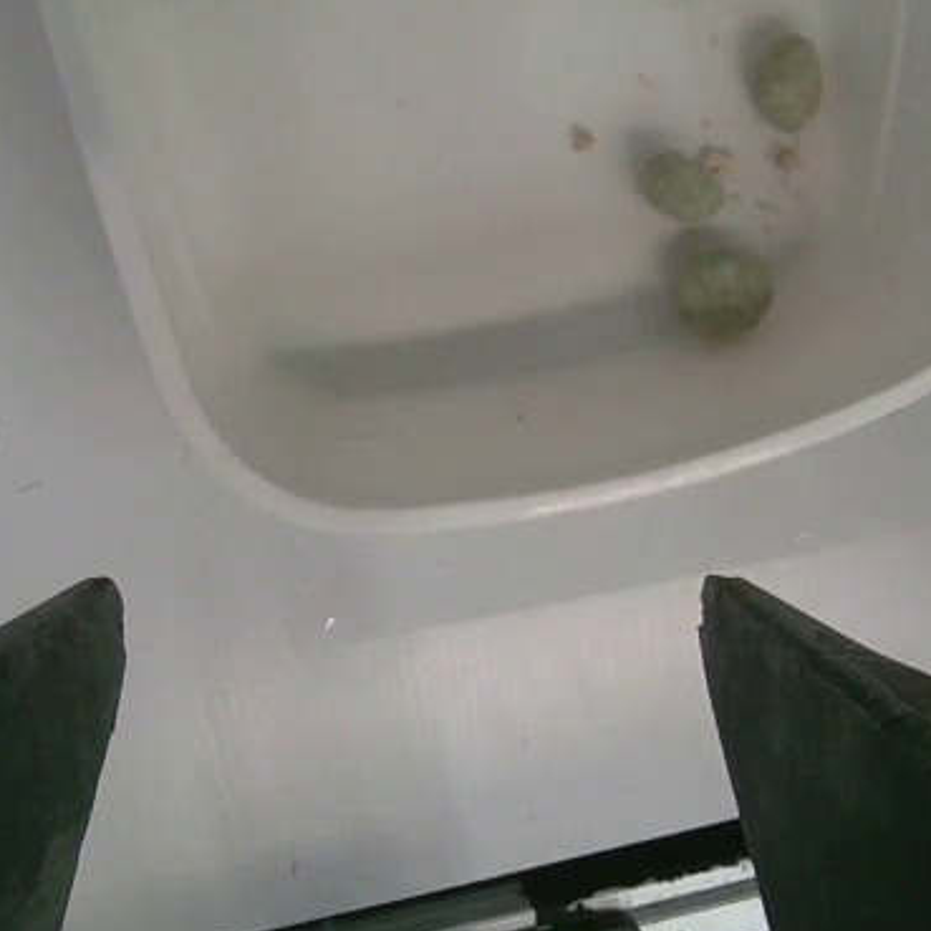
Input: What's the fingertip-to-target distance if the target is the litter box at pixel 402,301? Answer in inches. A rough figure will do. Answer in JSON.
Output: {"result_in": 9}
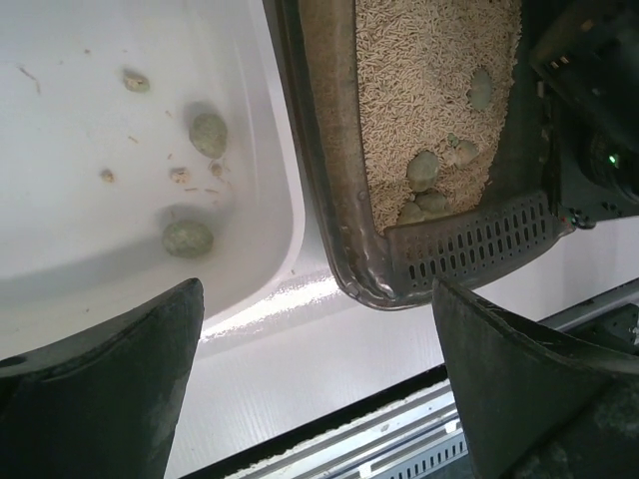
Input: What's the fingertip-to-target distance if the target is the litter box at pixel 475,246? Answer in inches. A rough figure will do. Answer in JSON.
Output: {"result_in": 9}
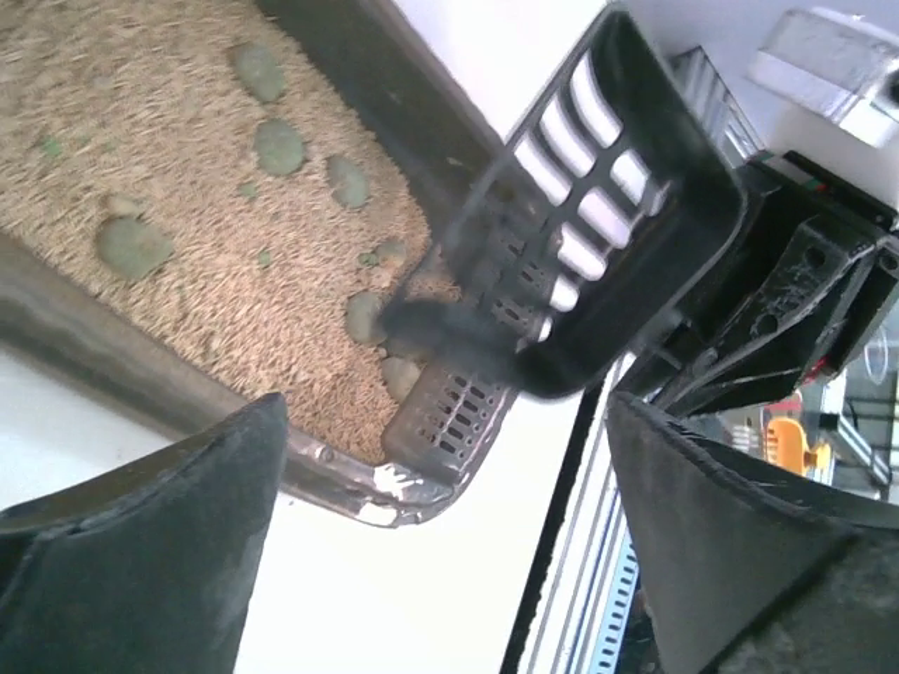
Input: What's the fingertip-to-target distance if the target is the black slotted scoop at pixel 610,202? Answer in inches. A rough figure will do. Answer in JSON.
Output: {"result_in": 4}
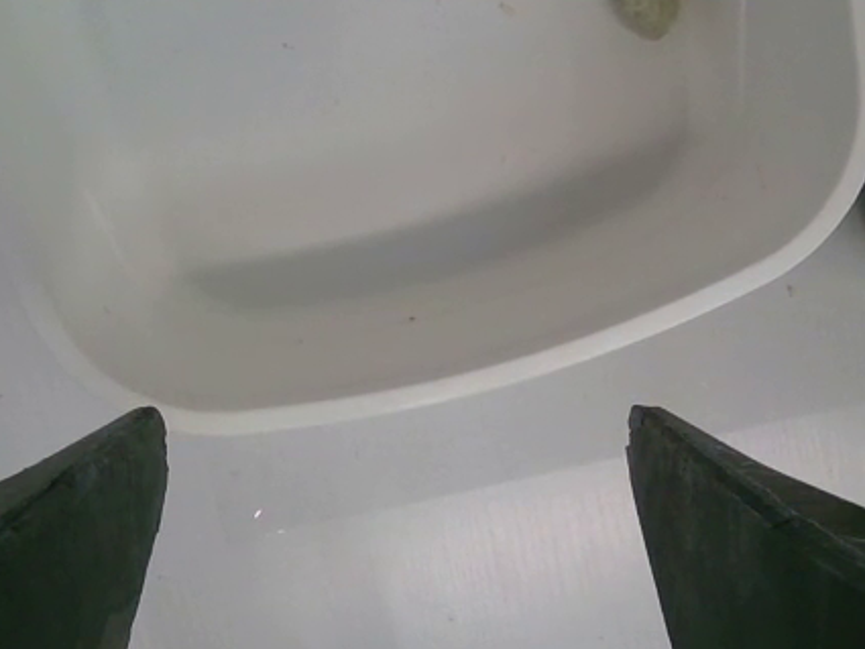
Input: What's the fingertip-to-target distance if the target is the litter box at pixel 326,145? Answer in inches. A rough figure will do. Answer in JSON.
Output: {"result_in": 7}
